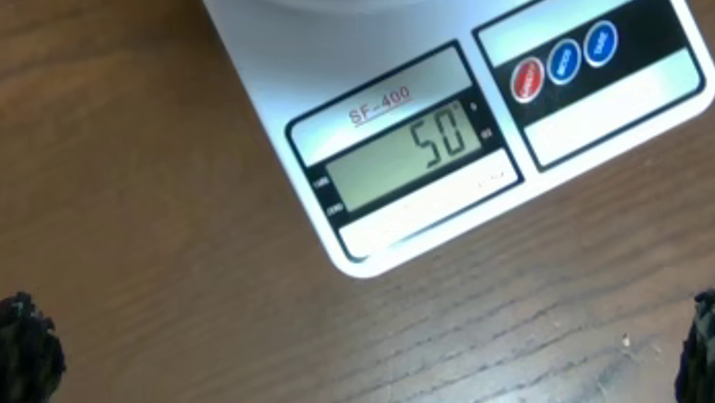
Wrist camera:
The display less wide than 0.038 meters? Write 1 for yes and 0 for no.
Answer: 1
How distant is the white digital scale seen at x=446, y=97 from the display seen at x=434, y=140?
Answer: 0.016 meters
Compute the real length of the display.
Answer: 0.051 meters
